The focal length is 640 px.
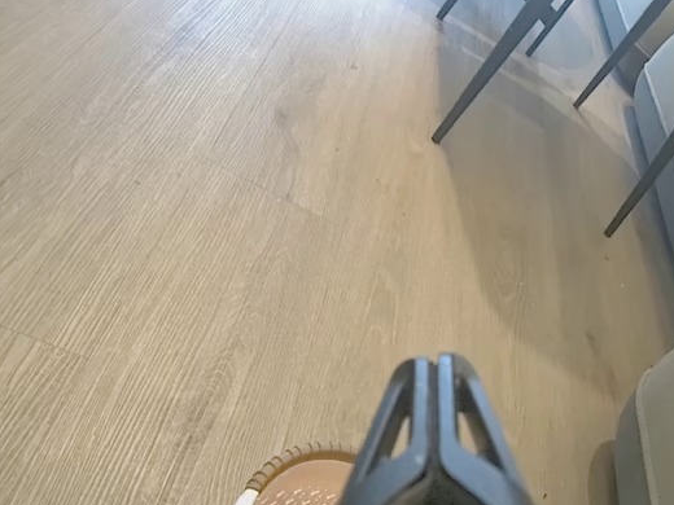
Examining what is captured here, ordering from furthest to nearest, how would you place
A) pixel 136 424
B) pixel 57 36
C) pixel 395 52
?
1. pixel 395 52
2. pixel 57 36
3. pixel 136 424

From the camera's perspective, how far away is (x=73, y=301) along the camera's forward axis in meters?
0.615

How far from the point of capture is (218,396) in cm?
60.3

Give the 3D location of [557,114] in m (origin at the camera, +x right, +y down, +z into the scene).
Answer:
(0.500, -0.318, 1.394)

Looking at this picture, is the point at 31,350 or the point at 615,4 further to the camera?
the point at 615,4

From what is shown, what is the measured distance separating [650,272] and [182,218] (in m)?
0.856

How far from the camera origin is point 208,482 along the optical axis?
0.544 metres

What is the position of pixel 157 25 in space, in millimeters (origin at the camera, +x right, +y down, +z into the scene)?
(-244, -316, 953)

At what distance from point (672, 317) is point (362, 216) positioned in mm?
618

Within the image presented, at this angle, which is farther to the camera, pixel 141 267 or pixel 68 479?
pixel 141 267

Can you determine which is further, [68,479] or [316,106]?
[316,106]

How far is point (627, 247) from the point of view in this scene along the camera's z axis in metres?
1.142

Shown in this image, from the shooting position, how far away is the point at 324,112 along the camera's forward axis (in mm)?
992

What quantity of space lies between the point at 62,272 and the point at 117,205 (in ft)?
0.352

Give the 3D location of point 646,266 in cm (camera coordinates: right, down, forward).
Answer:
(59.0, 2.3, 113.4)

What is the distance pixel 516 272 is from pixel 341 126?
347mm

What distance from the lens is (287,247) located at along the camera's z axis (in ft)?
2.522

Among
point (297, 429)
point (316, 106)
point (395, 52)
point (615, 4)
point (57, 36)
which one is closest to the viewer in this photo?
point (297, 429)

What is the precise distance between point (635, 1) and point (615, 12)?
11.5 centimetres

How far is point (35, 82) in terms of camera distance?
78.1cm

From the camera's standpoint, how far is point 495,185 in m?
1.077

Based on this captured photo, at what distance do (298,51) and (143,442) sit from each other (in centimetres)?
72.3

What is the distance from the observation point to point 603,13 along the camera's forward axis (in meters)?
2.006
